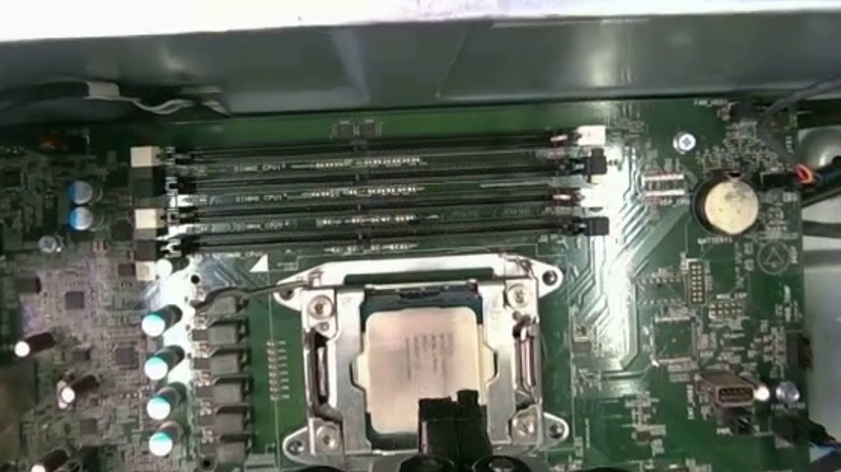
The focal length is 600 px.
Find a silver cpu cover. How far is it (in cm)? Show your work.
Position in the image: (460, 330)
Endpoints: (304, 367), (538, 353)
Size in pixels = sqrt((538 - 304)^2 + (367 - 353)^2) = 234 px
Actual size: about 8.2 cm
Distance = focal length * actual size / size in pixels = 600 * 8.2 / 234 = 21.0 cm
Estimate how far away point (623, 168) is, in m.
0.218
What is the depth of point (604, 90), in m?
0.194
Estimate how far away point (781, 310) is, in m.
0.221
